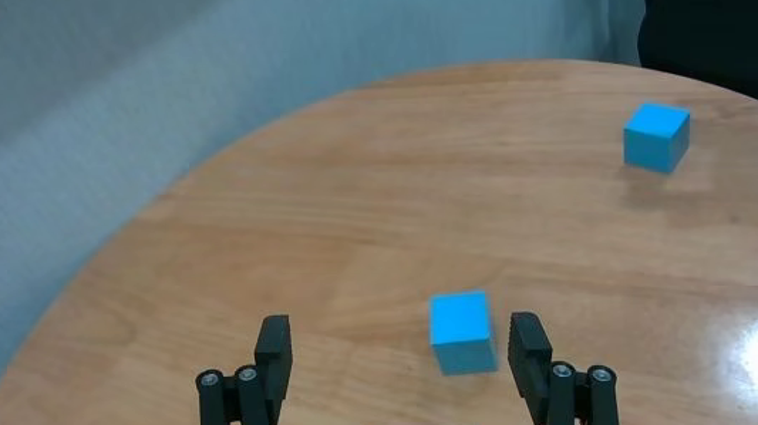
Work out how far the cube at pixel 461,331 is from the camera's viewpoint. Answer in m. Around 0.283m
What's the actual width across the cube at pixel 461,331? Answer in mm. Around 32mm
